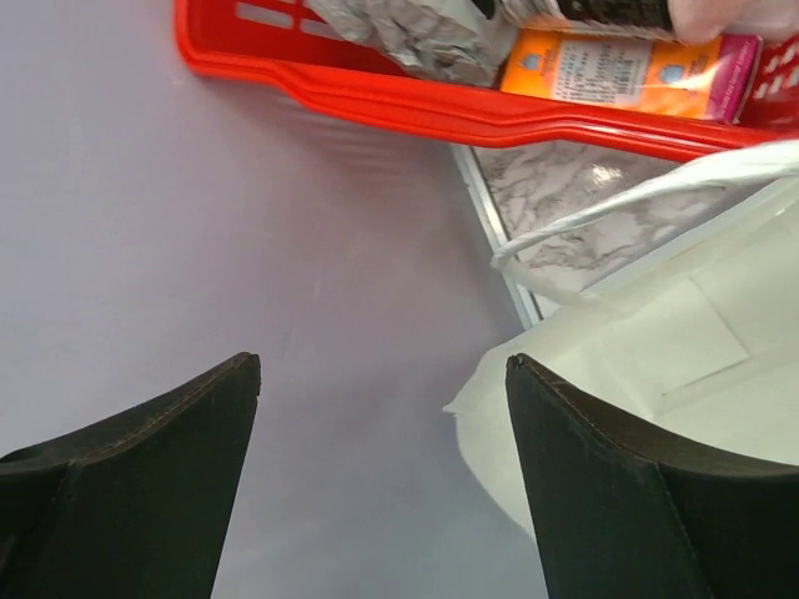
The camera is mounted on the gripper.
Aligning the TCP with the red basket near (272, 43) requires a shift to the left.
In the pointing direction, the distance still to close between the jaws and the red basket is twenty-four centimetres.
